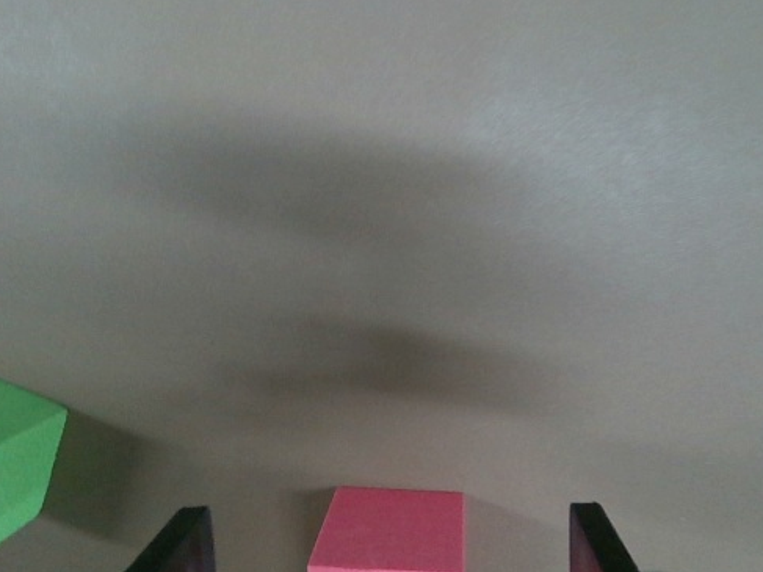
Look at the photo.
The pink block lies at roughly 23 centimeters from the camera.
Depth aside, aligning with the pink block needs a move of 1 centimeter left and 5 centimeters down.
